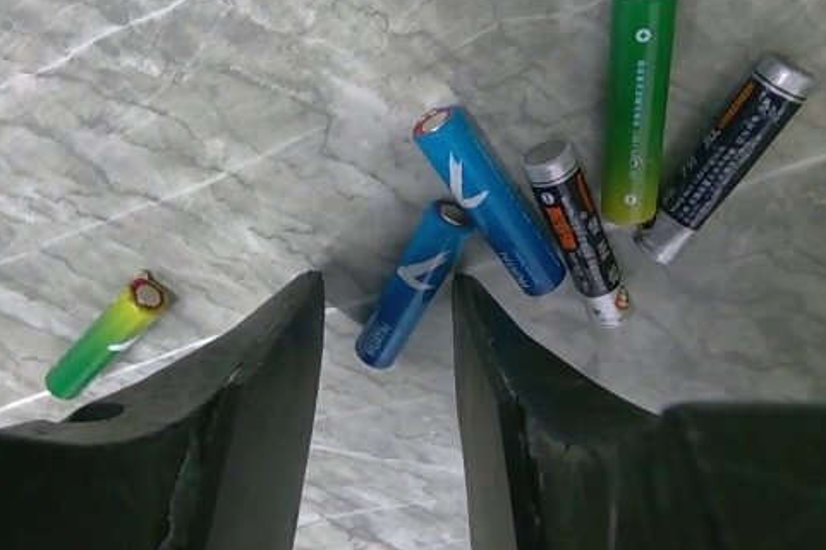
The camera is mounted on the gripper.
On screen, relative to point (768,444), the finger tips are higher.
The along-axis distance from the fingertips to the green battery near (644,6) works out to 1 cm.
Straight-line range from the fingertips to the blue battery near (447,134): 4 cm.
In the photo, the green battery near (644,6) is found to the right of the gripper.
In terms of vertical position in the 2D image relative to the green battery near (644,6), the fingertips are further down.
